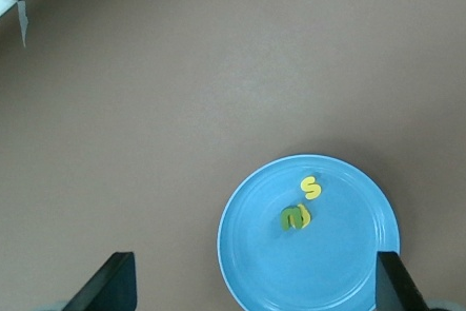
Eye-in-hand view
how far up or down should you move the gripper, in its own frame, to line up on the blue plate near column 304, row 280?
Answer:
Down: 15.8cm.
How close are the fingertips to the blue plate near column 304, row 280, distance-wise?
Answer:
32.0cm.
